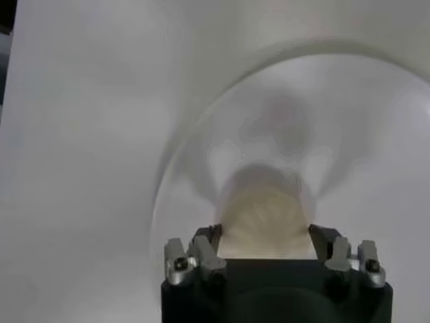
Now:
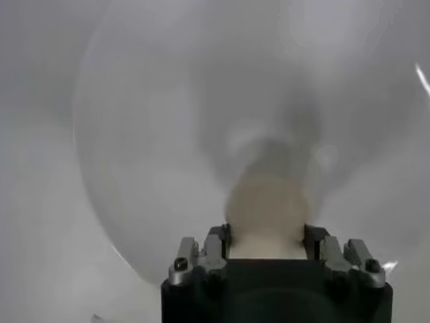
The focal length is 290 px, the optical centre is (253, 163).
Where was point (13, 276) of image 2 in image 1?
out of view
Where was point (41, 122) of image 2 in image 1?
[117, 253]
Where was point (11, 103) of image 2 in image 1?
[89, 239]
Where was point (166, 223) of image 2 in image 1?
out of view
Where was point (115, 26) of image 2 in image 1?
[181, 160]
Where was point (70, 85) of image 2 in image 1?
[142, 216]
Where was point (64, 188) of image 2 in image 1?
[142, 312]
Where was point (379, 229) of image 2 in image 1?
out of view
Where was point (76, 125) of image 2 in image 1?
[151, 252]
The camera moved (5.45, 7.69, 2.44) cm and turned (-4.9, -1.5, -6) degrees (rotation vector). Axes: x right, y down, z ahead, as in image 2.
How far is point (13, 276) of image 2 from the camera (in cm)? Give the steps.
In image 1: out of view, so can't triangulate
Estimated depth ≈ 24.5 cm
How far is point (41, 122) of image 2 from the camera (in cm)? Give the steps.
In image 1: (117, 253)
Lens distortion: small
Without the rotation = (117, 253) rotated by (4.9, 1.5, 6) degrees = (122, 212)
Shift in y = 212 - 122 = 90 px
Pixels from centre = 212 - 163 = 49 px
Depth = (focal length · move down - pixels from centre · move ahead) / shift = (290 · 7.69 - 49 · 2.44) / 90 = (2230.1 - 119.56) / 90 = 2110.54 / 90 = 23.5 cm
